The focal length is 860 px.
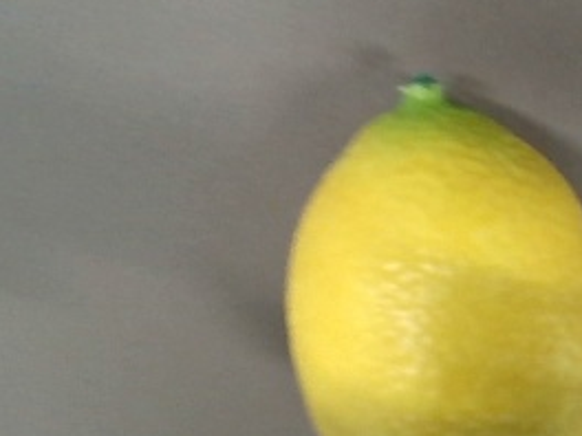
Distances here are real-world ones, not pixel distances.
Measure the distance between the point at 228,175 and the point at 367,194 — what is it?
53 millimetres

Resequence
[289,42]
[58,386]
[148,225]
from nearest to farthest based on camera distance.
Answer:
1. [289,42]
2. [148,225]
3. [58,386]

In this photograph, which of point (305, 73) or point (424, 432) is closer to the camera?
point (424, 432)

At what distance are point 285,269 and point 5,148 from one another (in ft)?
0.234

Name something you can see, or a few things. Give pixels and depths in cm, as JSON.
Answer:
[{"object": "lemon", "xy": [450, 307], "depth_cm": 14.8}]

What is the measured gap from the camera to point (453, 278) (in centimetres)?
14.9

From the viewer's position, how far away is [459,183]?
15.3 cm

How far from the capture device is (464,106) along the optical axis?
17.9 cm

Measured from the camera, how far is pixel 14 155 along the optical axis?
21.5cm

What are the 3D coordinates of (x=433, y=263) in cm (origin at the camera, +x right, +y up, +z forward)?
(2.5, -0.8, 15.0)

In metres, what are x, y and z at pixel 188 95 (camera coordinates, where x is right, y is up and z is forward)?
(-0.022, 0.028, 0.200)

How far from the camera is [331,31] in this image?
18.7 centimetres

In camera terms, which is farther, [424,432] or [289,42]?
[289,42]

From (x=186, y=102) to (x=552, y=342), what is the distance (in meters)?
0.099

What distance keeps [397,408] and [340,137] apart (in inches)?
2.68

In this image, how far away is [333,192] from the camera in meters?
0.169

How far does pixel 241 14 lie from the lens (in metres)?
0.190

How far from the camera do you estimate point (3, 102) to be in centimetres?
21.1
